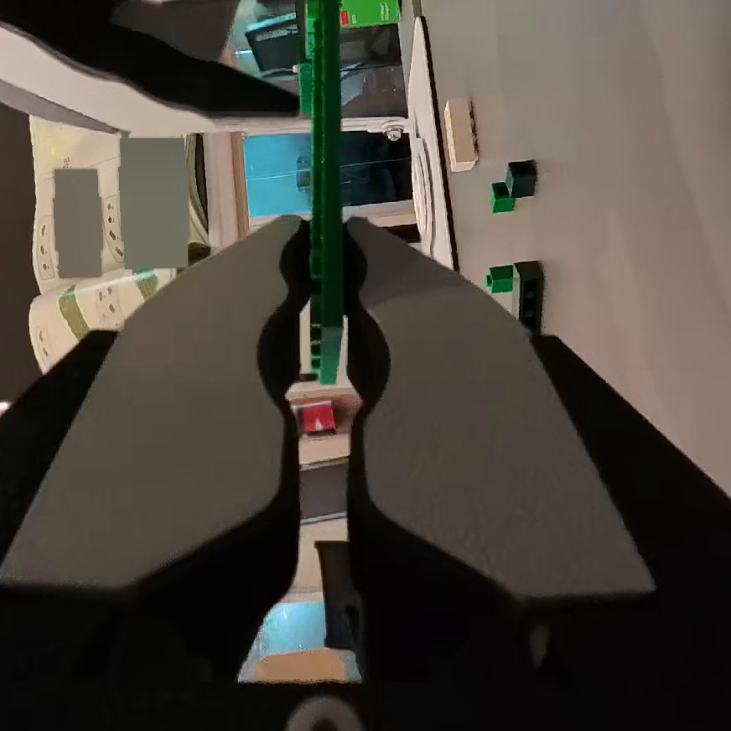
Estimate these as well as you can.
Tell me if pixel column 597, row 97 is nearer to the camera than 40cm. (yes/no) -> yes
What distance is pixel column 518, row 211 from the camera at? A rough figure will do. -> 26cm
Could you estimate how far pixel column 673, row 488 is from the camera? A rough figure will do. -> 8cm
